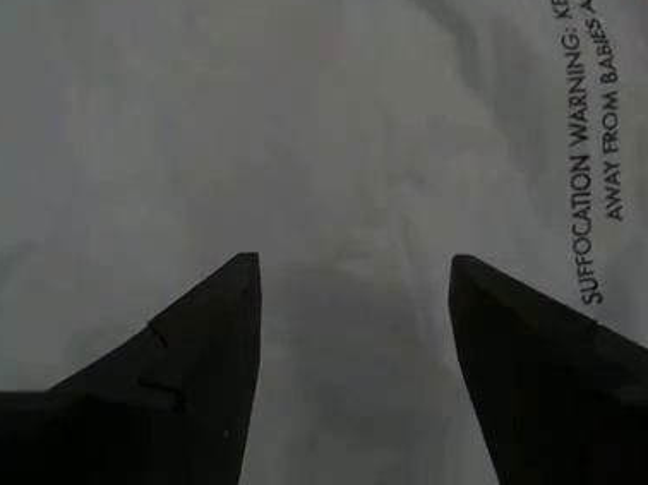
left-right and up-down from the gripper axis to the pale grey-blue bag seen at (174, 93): 55 mm left; 14 mm up
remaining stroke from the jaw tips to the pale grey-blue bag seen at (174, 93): 102 mm
